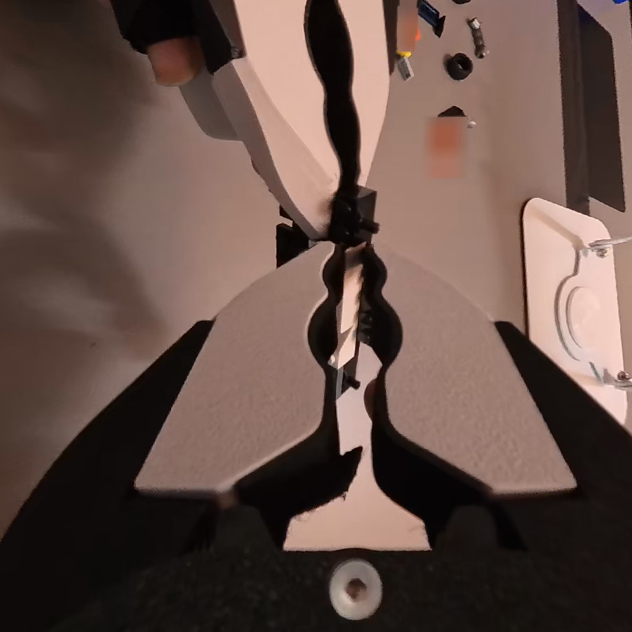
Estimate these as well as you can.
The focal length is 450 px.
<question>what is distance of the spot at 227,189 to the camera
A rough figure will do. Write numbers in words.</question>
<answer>Ten inches</answer>
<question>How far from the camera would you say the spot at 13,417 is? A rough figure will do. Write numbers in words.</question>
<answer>Eight inches</answer>
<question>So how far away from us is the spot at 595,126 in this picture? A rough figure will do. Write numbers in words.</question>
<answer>Nineteen inches</answer>
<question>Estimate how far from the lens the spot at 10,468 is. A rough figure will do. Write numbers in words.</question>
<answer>Eight inches</answer>
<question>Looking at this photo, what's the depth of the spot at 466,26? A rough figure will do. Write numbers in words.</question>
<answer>Fifteen inches</answer>
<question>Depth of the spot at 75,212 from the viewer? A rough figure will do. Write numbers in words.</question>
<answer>Eight inches</answer>
